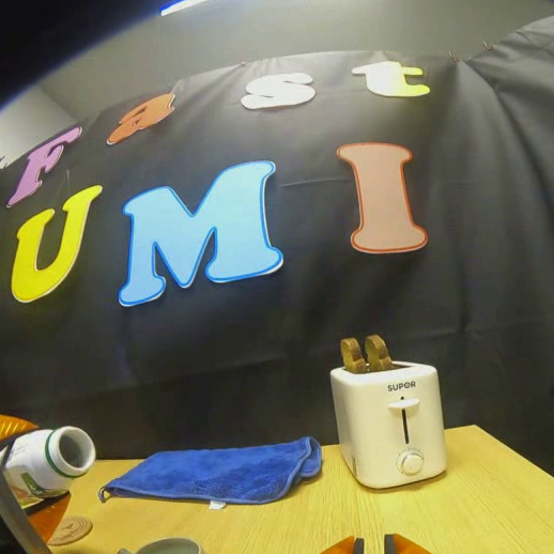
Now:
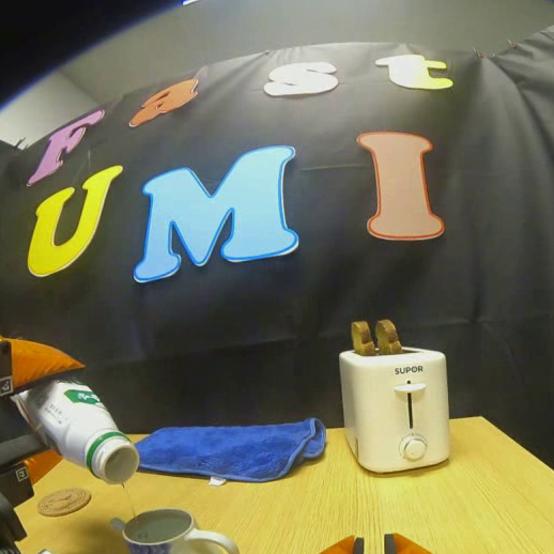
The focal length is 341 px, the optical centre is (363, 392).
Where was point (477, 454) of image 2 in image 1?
[473, 463]
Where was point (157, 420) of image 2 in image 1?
[152, 445]
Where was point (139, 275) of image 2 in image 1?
[124, 299]
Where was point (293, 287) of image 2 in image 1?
[280, 305]
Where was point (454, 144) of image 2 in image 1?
[433, 152]
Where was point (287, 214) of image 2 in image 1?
[270, 231]
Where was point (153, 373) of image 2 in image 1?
[145, 397]
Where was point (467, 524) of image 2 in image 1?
[470, 535]
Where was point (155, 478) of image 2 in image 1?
[155, 504]
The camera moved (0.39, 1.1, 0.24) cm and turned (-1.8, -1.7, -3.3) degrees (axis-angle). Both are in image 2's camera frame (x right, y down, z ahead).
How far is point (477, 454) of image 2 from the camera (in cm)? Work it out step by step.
Same point in image 1: (473, 463)
Lens distortion: too large to triangulate
Depth by eye: about 47.9 cm
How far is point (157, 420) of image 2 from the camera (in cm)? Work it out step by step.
Same point in image 1: (152, 445)
Lens distortion: too large to triangulate
Depth by eye: about 66.6 cm
